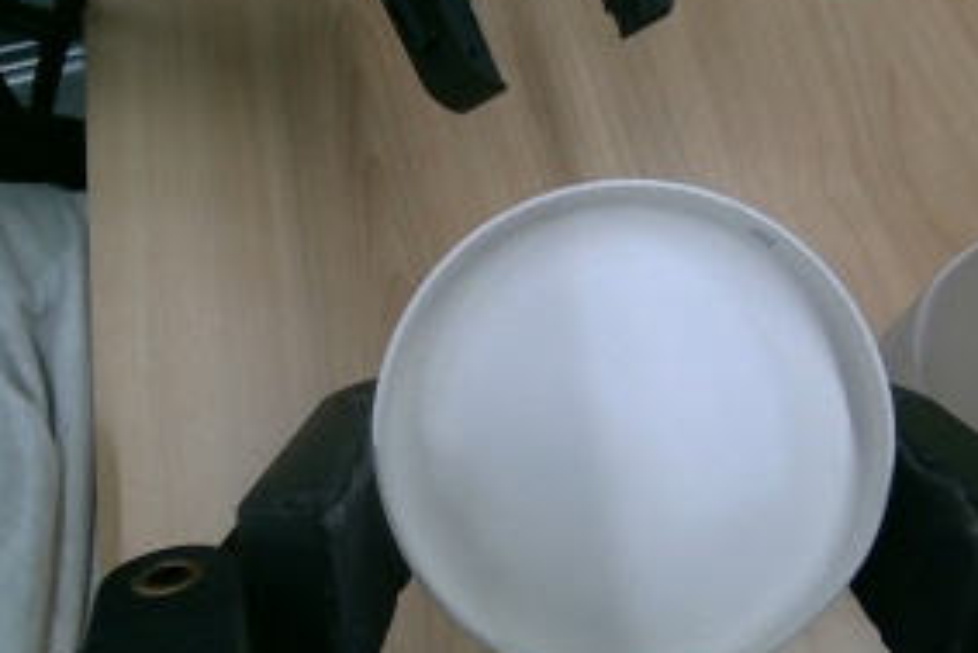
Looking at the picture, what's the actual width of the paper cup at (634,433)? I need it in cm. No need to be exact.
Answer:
about 5 cm
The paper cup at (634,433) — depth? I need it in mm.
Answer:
about 81 mm
